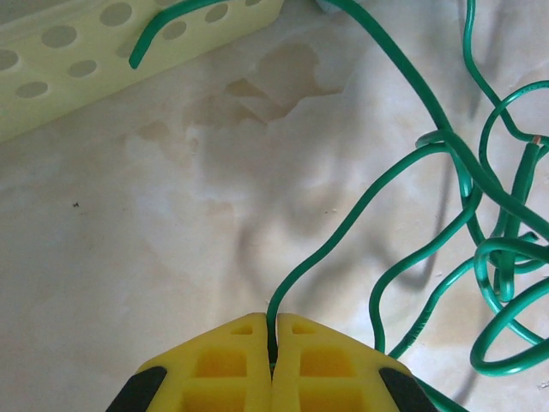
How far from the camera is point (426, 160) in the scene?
138 mm

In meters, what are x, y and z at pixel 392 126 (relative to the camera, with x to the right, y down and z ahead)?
(0.050, -0.034, 0.137)

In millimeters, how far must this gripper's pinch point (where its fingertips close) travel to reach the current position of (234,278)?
29

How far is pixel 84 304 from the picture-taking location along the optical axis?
0.358ft

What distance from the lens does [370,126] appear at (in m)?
0.136

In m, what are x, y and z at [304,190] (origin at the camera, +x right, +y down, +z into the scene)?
(0.013, -0.007, 0.127)

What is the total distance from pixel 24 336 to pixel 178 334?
47 millimetres

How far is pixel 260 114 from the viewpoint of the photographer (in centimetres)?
12.8

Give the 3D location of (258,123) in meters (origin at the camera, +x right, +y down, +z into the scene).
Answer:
(-0.004, -0.032, 0.128)

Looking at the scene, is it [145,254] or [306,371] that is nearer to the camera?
[306,371]

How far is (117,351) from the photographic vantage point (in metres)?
0.109

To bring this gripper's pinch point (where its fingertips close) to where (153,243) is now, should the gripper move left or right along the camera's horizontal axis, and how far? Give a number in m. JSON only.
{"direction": "left", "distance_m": 0.040}

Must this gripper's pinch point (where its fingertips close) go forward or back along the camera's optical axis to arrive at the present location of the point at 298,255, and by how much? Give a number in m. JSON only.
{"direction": "forward", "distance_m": 0.030}

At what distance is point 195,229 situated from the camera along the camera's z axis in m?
0.118

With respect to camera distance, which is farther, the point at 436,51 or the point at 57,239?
the point at 436,51

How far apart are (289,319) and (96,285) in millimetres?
67

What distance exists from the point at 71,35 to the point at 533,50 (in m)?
0.189

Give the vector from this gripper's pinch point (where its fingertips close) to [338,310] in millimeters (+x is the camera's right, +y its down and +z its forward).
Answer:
(25, 3, 29)

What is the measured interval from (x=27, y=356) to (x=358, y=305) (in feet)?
0.364

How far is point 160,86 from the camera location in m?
0.123

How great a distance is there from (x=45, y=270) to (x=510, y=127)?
0.190 m

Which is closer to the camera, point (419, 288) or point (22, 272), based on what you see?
point (22, 272)

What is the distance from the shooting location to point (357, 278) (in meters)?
0.126

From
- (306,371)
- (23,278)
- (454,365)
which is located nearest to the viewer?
(306,371)

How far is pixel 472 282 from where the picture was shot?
0.134 m

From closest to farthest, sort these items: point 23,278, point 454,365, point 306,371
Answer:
point 306,371 → point 23,278 → point 454,365

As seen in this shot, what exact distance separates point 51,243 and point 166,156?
4.7cm
